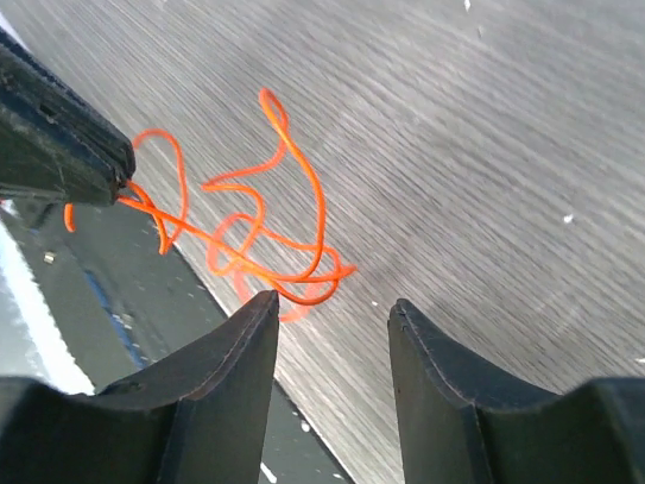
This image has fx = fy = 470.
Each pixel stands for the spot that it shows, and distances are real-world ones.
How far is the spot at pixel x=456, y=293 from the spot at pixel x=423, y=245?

roughly 2.2 cm

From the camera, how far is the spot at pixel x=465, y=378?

The spot at pixel x=465, y=378 sits about 8.1 cm away.

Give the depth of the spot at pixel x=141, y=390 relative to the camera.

Around 7.3 cm.

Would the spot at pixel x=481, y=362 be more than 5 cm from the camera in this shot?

Yep.

